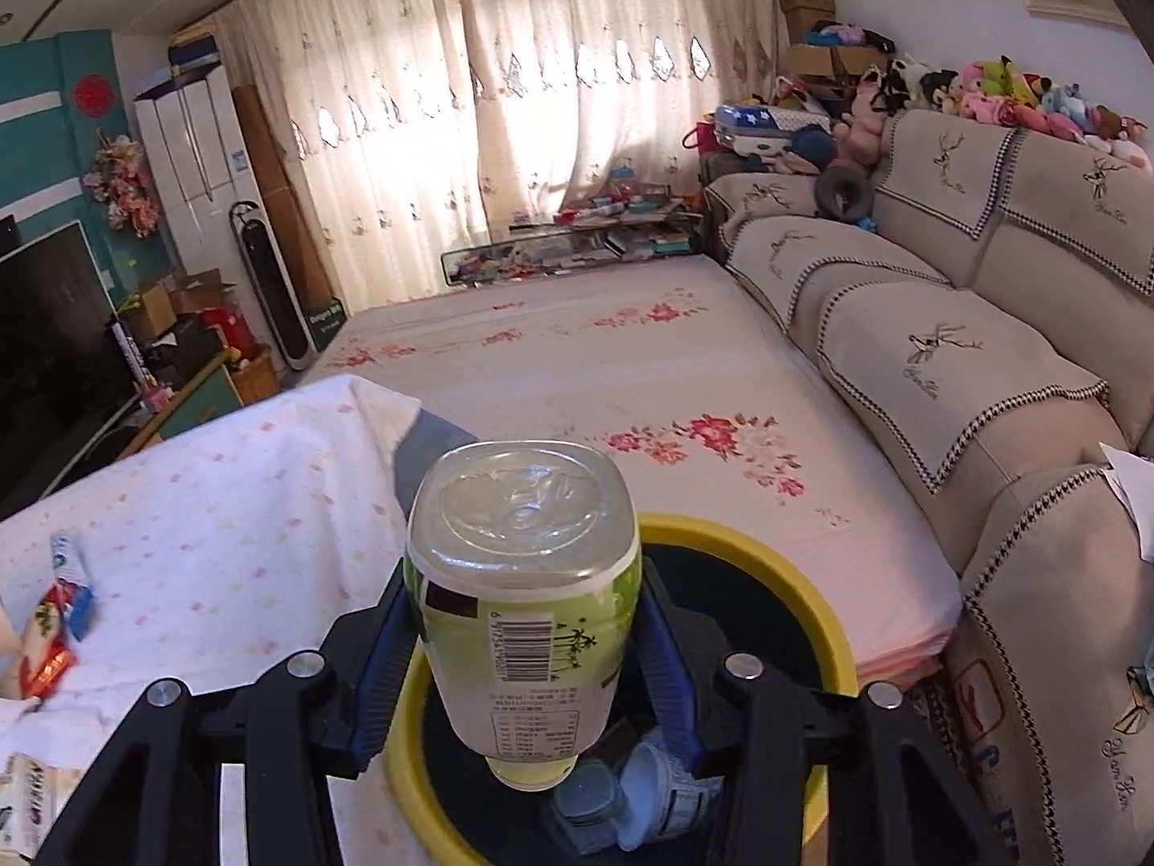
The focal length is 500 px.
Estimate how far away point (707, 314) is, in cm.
158.1
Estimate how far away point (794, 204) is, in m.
1.480
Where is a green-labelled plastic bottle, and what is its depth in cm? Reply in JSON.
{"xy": [525, 614], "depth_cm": 9.1}
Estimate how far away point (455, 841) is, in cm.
16.2
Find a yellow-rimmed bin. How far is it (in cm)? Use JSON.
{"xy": [827, 630], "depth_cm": 19.8}
